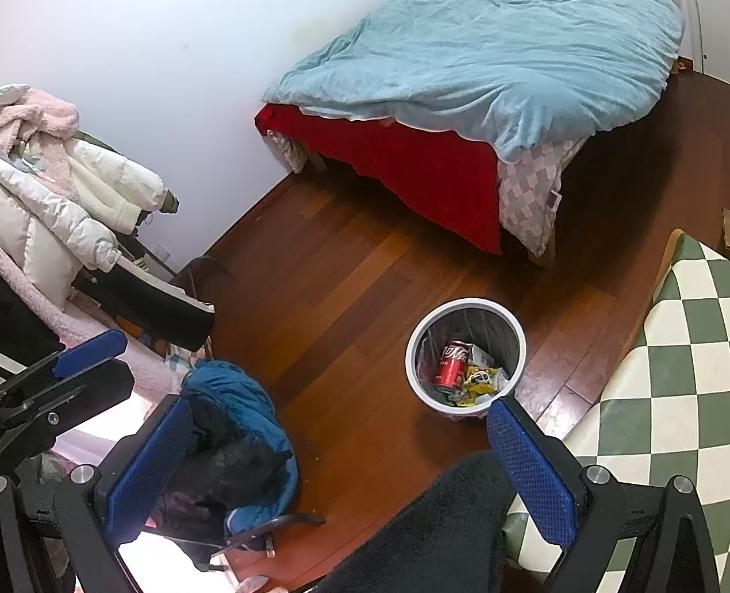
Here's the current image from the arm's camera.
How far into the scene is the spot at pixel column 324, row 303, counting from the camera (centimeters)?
127.3 cm
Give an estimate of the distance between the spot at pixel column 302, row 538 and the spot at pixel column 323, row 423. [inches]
14.0 in
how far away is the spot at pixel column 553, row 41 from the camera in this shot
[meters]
0.718 m
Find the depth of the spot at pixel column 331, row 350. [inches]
44.9 in
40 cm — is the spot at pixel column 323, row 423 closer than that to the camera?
No
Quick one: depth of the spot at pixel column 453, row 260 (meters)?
1.145 m
